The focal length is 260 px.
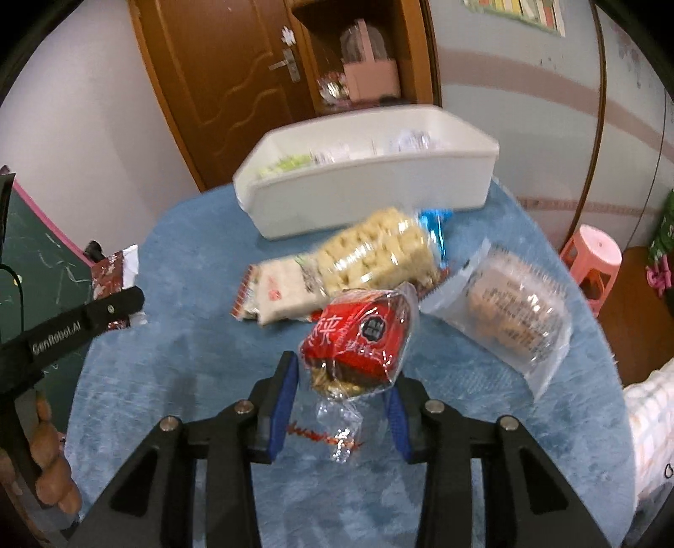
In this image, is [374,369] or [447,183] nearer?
[374,369]

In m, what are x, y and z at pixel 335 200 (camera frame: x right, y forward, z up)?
(-0.003, 0.270, 0.098)

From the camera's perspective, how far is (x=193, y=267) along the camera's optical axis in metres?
0.313

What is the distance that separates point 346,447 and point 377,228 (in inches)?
6.42

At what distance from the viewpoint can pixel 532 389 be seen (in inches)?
5.45

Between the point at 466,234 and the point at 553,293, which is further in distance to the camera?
the point at 466,234

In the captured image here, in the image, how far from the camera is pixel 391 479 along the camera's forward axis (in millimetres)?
128

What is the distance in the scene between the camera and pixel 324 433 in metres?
0.156

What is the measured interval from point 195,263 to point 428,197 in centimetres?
31.3

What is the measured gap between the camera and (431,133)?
39.3 centimetres

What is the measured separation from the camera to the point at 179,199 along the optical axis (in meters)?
1.211

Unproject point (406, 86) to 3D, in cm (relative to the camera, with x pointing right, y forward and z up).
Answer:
(20.7, 57.6, 61.4)

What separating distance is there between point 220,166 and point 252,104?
43.5 cm

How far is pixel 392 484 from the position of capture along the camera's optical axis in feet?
0.412

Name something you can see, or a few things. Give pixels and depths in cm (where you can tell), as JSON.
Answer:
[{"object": "red packet", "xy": [358, 342], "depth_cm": 10.7}, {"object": "clear pack", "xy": [506, 312]}, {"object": "blue wrapper", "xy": [436, 224], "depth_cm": 24.0}, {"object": "white pack", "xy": [282, 291], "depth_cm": 21.9}]

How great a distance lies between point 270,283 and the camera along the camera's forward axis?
8.85 inches

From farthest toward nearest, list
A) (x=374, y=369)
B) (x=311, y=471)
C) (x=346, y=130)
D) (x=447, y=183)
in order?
(x=346, y=130), (x=447, y=183), (x=311, y=471), (x=374, y=369)

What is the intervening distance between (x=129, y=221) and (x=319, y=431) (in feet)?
4.070
